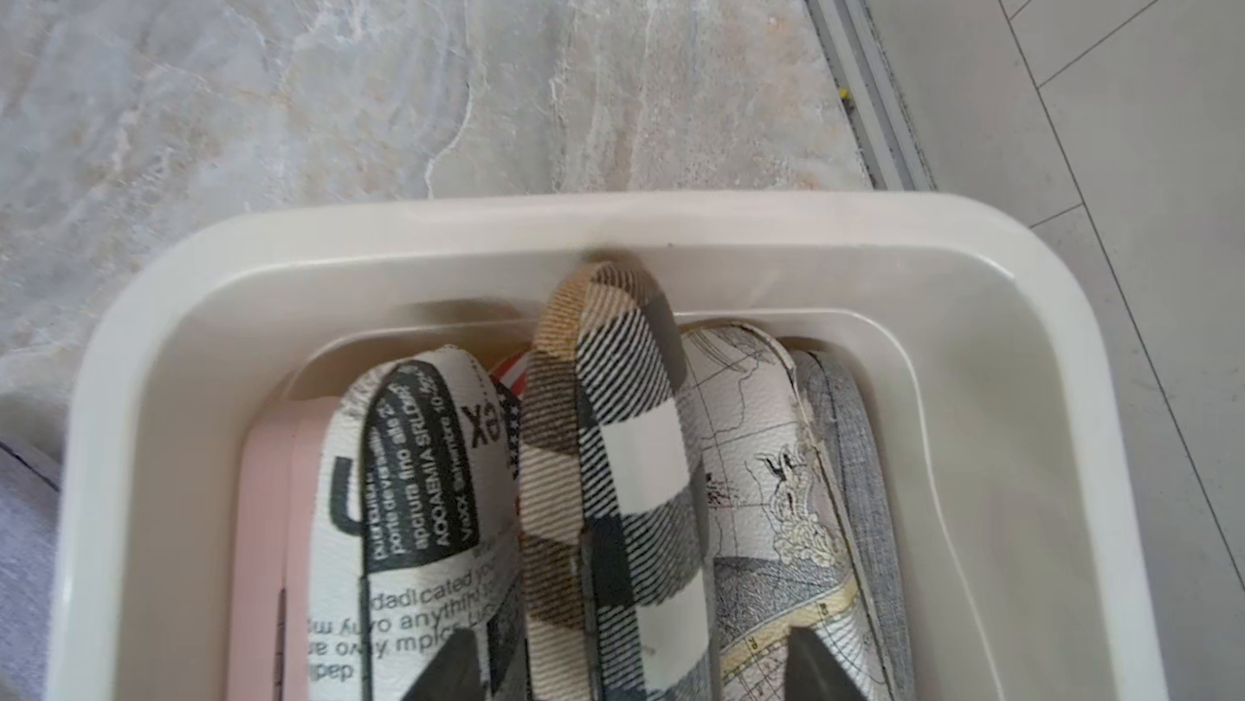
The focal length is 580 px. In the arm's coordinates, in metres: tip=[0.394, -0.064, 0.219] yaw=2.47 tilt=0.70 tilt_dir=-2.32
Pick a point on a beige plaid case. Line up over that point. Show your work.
Beige plaid case: pixel (609, 447)
Spot straight below the gripper: (624, 645)
Offset right in the picture ≈ -0.004 m
Offset up in the picture ≈ 0.031 m
Picture right, in the arm's axes = (cos(yaw), sin(yaw)) = (cos(2.47), sin(2.47)) = (-0.783, 0.622)
Picture up, in the arm's axes = (-sin(yaw), cos(yaw)) = (-0.622, -0.783)
Move = offset right × picture right + offset up × picture up = -0.004 × (-0.783, 0.622) + 0.031 × (-0.622, -0.783) = (-0.016, -0.027) m
Goal = tip + move = (0.394, -0.064) + (-0.016, -0.027) = (0.378, -0.091) m
Distance to move = √((-0.016)² + (-0.027)²) = 0.031 m
Lined up before moving (within 0.02 m)? 0.031 ≥ 0.02, so no
